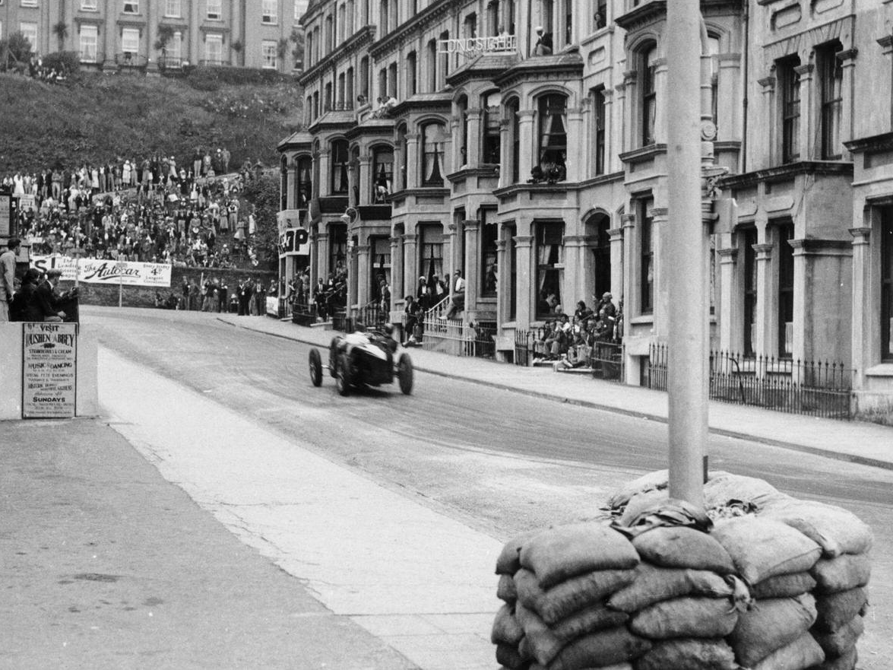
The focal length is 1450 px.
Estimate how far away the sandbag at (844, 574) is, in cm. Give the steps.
Edge pixels: (811, 574), (870, 563)
Real span ≈ 28.1 cm
Span in pixels = √((870 - 811)² + (574 - 563)²) = 60 px
Depth = focal length × real span / span in pixels = 1450 × 28.1 / 60 = 679.1 cm
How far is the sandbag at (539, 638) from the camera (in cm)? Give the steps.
Edge pixels: (515, 604), (558, 653)
Real span ≈ 28.6 cm
Span in pixels = √((558 - 515)² + (653 - 604)²) = 65 px
Depth = focal length × real span / span in pixels = 1450 × 28.6 / 65 = 638.0 cm
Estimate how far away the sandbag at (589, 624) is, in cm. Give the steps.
Edge pixels: (555, 636), (625, 612)
Real span ≈ 31.7 cm
Span in pixels = √((625 - 555)² + (636 - 612)²) = 74 px
Depth = focal length × real span / span in pixels = 1450 × 31.7 / 74 = 621.1 cm
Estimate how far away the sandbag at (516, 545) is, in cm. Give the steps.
Edge pixels: (496, 573), (546, 530)
Real span ≈ 30.7 cm
Span in pixels = √((546 - 496)² + (573 - 530)²) = 66 px
Depth = focal length × real span / span in pixels = 1450 × 30.7 / 66 = 674.5 cm
